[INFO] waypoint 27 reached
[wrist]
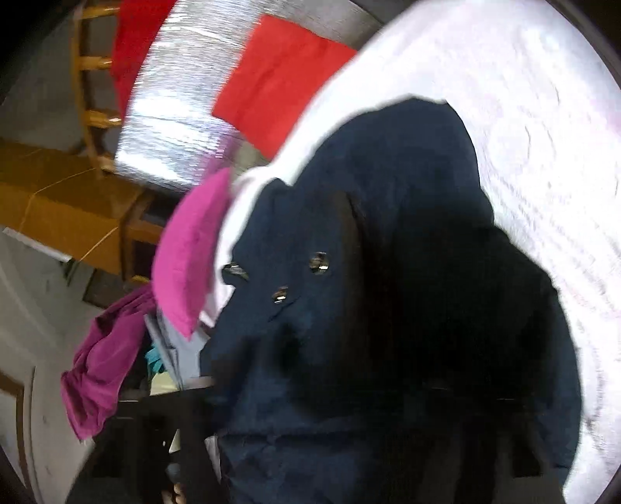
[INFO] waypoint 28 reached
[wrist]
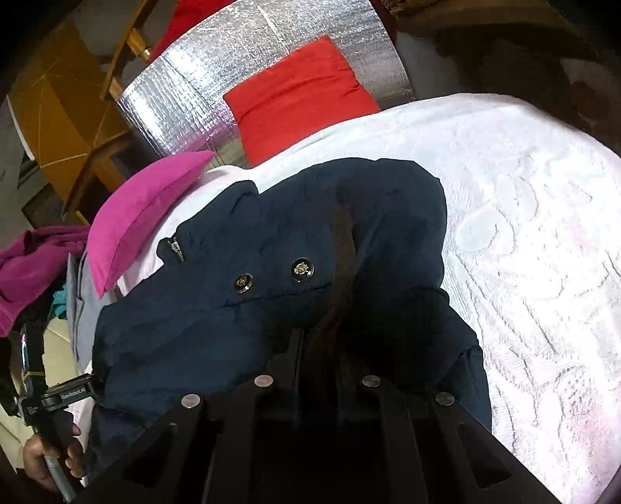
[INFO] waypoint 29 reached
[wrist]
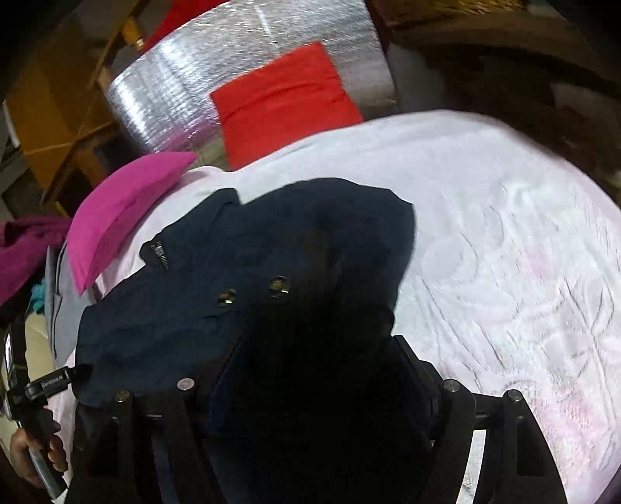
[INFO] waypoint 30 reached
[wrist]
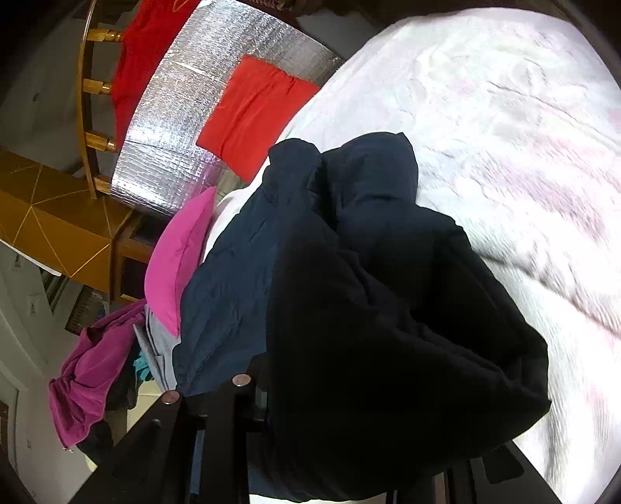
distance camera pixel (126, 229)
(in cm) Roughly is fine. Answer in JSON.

{"answer_cm": 82}

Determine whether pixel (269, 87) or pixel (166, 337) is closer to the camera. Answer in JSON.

{"answer": "pixel (269, 87)"}

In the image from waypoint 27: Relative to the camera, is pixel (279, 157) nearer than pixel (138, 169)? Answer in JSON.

{"answer": true}

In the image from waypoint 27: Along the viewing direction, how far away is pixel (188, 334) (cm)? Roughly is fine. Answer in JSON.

{"answer_cm": 50}

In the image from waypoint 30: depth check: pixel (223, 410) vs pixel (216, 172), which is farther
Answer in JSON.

{"answer": "pixel (216, 172)"}

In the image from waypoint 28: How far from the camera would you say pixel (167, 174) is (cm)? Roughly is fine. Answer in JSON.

{"answer_cm": 40}

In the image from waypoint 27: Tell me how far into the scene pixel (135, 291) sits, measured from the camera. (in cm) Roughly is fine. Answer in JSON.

{"answer_cm": 86}

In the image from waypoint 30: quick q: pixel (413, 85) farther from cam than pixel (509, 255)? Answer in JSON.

{"answer": true}

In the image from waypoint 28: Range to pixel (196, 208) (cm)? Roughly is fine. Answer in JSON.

{"answer_cm": 45}

